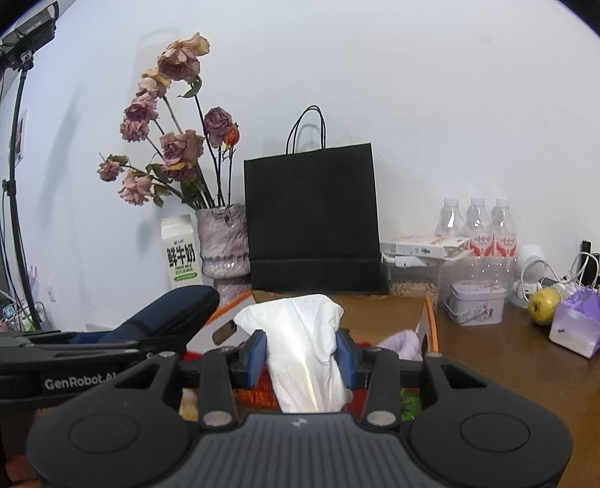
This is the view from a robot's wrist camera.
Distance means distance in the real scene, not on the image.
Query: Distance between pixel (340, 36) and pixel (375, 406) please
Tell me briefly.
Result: The distance separating pixel (340, 36) and pixel (375, 406) is roughly 70.5 centimetres.
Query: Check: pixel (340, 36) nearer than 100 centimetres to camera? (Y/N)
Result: Y
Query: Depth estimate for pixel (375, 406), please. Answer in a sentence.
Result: In this image, the depth of pixel (375, 406) is roughly 6.1 centimetres.
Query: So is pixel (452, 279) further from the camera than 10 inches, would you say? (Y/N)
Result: Y
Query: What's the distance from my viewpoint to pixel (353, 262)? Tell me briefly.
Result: In camera coordinates, pixel (353, 262) has a depth of 48.8 centimetres.
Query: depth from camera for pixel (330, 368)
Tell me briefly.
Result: Pixel (330, 368) sits 12.2 centimetres from the camera.
